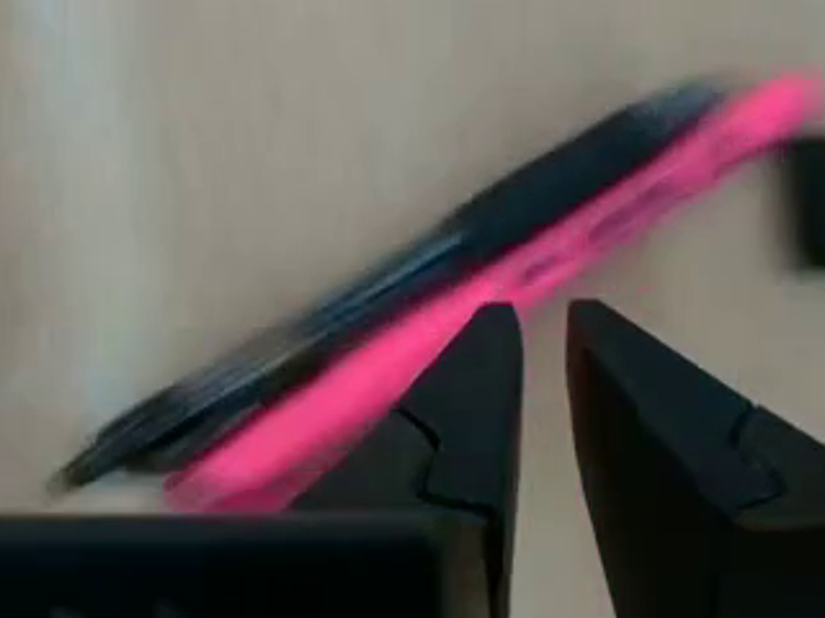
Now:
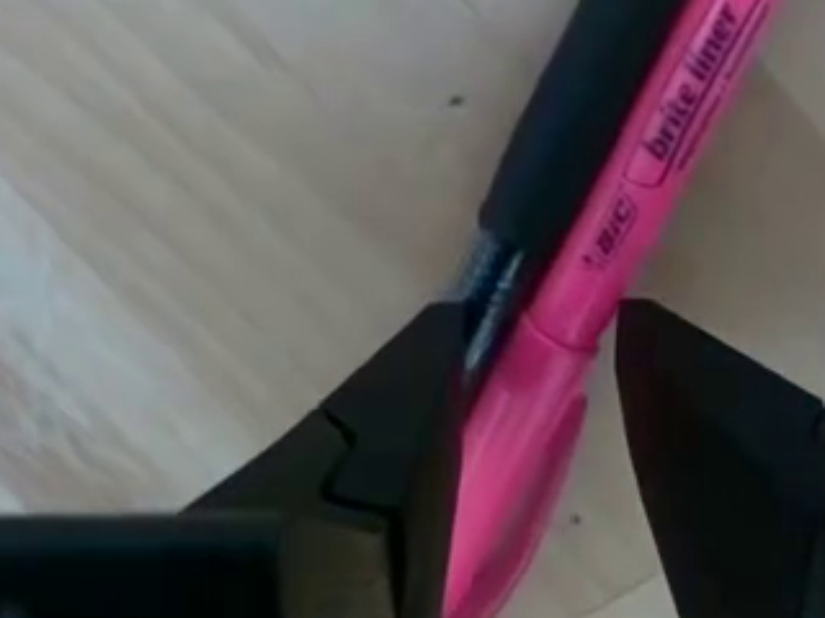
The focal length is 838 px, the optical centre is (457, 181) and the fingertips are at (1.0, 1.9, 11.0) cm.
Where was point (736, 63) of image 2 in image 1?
[656, 213]
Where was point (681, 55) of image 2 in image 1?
[630, 190]
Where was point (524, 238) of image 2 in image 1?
[474, 245]
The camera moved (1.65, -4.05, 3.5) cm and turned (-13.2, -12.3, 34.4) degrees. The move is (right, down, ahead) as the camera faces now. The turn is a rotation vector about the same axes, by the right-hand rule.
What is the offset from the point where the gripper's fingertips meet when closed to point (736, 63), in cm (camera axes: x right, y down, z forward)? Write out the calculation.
Same point in image 1: (656, 213)
Lens distortion: small
Without the rotation = (656, 213) rotated by (13.2, 12.3, -34.4) degrees = (780, -166)
Disparity in y = -166 − 63 = -229 px
Pixels from centre = -166 − 181 = -347 px
Depth = (focal length × move down − pixels from centre × move ahead) ÷ disparity = (838 × (-4.05) − (-347) × 3.5) ÷ (-229) = (-3393.9 − (-1214.5)) ÷ (-229) = -2179.4 ÷ (-229) = 9.5 cm
Right of the camera = (x − centre x) × depth ÷ focal length = (736 − 457) × 9.5 ÷ 838 = 3.2 cm
Down from the camera = (y − centre y) × depth ÷ focal length = (63 − 181) × 9.5 ÷ 838 = -1.3 cm
From the fingertips = (right, down, depth) − fingertips = (3.2, -1.3, 9.5) − (1.0, 1.9, 11.0) = (2.2, -3.2, -1.5) cm
Between the fingers? no
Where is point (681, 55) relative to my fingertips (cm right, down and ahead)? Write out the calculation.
Same point in image 1: (630, 190)
Lens distortion: small
Without the rotation = (630, 190) rotated by (13.2, 12.3, -34.4) degrees = (741, -170)
Disparity in y = -170 − 55 = -225 px
Pixels from centre = -170 − 181 = -351 px
Depth = (focal length × move down − pixels from centre × move ahead) ÷ disparity = (838 × (-4.05) − (-351) × 3.5) ÷ (-225) = (-3393.9 − (-1228.5)) ÷ (-225) = -2165.4 ÷ (-225) = 9.6 cm
Right of the camera = (x − centre x) × depth ÷ focal length = (681 − 457) × 9.6 ÷ 838 = 2.6 cm
Down from the camera = (y − centre y) × depth ÷ focal length = (55 − 181) × 9.6 ÷ 838 = -1.4 cm
From the fingertips = (right, down, depth) − fingertips = (2.6, -1.4, 9.6) − (1.0, 1.9, 11.0) = (1.6, -3.3, -1.4) cm
Between the fingers? no
